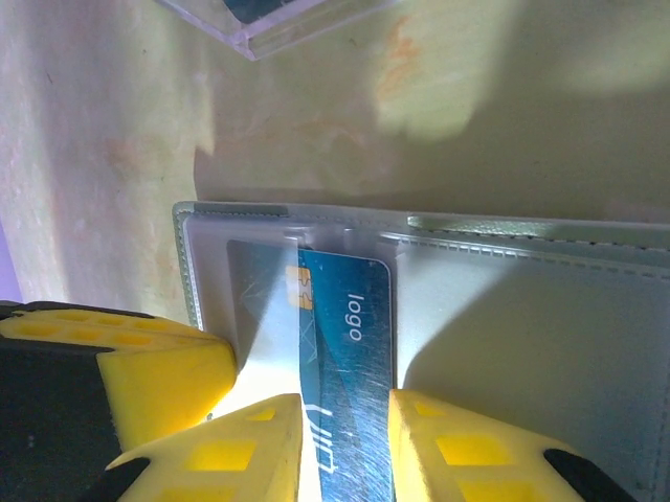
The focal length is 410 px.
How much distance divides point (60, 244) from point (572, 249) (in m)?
0.341

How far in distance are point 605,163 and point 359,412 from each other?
76 millimetres

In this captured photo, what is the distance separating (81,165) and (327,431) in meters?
0.210

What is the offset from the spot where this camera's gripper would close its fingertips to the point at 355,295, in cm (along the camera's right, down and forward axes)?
(0.2, -2.6, 0.0)

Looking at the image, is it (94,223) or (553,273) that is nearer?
(553,273)

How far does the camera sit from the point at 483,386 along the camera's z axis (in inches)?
3.17

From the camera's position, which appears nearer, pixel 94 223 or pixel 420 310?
pixel 420 310

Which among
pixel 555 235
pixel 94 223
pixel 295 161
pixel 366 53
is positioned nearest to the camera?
pixel 555 235

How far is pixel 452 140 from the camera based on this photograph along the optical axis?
7.9 centimetres

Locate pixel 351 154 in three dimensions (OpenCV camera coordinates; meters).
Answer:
(0.003, -0.023, 0.097)

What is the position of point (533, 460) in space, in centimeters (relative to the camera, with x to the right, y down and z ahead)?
(2.9, 3.1, 6.1)

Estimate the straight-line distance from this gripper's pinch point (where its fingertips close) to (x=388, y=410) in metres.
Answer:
0.011

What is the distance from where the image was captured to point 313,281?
10.0 centimetres

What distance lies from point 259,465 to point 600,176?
7.0 centimetres

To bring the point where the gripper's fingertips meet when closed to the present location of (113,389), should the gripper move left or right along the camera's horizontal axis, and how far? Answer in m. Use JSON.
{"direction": "left", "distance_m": 0.057}

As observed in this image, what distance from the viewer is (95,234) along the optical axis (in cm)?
24.0

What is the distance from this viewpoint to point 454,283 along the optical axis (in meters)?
0.078

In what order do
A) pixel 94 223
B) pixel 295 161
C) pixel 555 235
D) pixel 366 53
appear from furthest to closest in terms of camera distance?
pixel 94 223, pixel 295 161, pixel 366 53, pixel 555 235

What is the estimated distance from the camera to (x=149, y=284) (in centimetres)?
20.0

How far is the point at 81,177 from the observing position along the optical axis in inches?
9.22

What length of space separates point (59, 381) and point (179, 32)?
0.365 feet

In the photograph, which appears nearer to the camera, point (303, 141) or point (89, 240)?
point (303, 141)

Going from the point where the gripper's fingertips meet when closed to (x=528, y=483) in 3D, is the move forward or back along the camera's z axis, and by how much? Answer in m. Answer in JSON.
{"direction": "back", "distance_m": 0.036}

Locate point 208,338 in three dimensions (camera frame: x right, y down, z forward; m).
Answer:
(-0.041, 0.028, 0.129)

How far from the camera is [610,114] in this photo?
0.061 meters

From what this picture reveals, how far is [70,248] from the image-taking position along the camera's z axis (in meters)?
0.284

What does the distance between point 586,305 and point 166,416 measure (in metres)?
0.103
